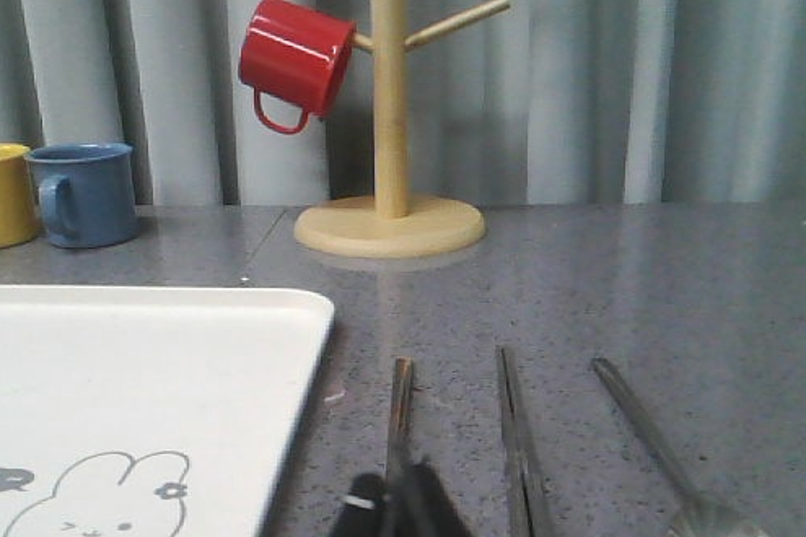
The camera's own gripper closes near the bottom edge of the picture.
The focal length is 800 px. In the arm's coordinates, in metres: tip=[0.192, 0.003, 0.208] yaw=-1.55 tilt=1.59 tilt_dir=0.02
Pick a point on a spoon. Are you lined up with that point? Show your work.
Spoon: pixel (694, 518)
Spot straight below the gripper: below the image
Error right in the image ≈ 0.100 m
Error up in the image ≈ 0.140 m
Image right, in the arm's axes = (cos(yaw), sin(yaw)) = (cos(-1.55), sin(-1.55)) = (0.021, -1.000)
Image up, in the arm's axes = (-sin(yaw), cos(yaw)) = (1.000, 0.021)
Move = error right × image right + error up × image up = 0.100 × (0.021, -1.000) + 0.140 × (1.000, 0.021) = (0.142, -0.097) m
Goal = tip + move = (0.192, 0.003) + (0.142, -0.097) = (0.334, -0.094) m
Length of the move = √(0.142² + (-0.097)²) = 0.172 m
Lined up (within 0.02 m)? 0.172 ≥ 0.02, so no
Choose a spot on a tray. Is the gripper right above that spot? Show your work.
Tray: pixel (62, 428)
Spot straight below the gripper: below the image
Error right in the image ≈ -0.145 m
Error up in the image ≈ 0.208 m
Image right, in the arm's axes = (cos(yaw), sin(yaw)) = (cos(-1.55), sin(-1.55)) = (0.021, -1.000)
Image up, in the arm's axes = (-sin(yaw), cos(yaw)) = (1.000, 0.021)
Move = error right × image right + error up × image up = -0.145 × (0.021, -1.000) + 0.208 × (1.000, 0.021) = (0.205, 0.149) m
Goal = tip + move = (0.192, 0.003) + (0.205, 0.149) = (0.397, 0.152) m
Length of the move = √(0.205² + 0.149²) = 0.253 m
Lined up (within 0.02 m)? 0.253 ≥ 0.02, so no
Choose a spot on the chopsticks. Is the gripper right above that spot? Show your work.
Chopsticks: pixel (526, 485)
Spot straight below the gripper: below the image
Error right in the image ≈ 0.045 m
Error up in the image ≈ 0.160 m
Image right, in the arm's axes = (cos(yaw), sin(yaw)) = (cos(-1.55), sin(-1.55)) = (0.021, -1.000)
Image up, in the arm's axes = (-sin(yaw), cos(yaw)) = (1.000, 0.021)
Move = error right × image right + error up × image up = 0.045 × (0.021, -1.000) + 0.160 × (1.000, 0.021) = (0.161, -0.042) m
Goal = tip + move = (0.192, 0.003) + (0.161, -0.042) = (0.353, -0.039) m
Length of the move = √(0.161² + (-0.042)²) = 0.166 m
Lined up (within 0.02 m)? 0.166 ≥ 0.02, so no
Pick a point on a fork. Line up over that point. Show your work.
Fork: pixel (399, 404)
Spot straight below the gripper: below the image
Error right in the image ≈ 0.000 m
Error up in the image ≈ 0.225 m
Image right, in the arm's axes = (cos(yaw), sin(yaw)) = (cos(-1.55), sin(-1.55)) = (0.021, -1.000)
Image up, in the arm's axes = (-sin(yaw), cos(yaw)) = (1.000, 0.021)
Move = error right × image right + error up × image up = 0.000 × (0.021, -1.000) + 0.225 × (1.000, 0.021) = (0.225, 0.005) m
Goal = tip + move = (0.192, 0.003) + (0.225, 0.005) = (0.417, 0.008) m
Length of the move = √(0.225² + 0.005²) = 0.225 m
Lined up before the move (within 0.02 m)? 0.225 ≥ 0.02, so no
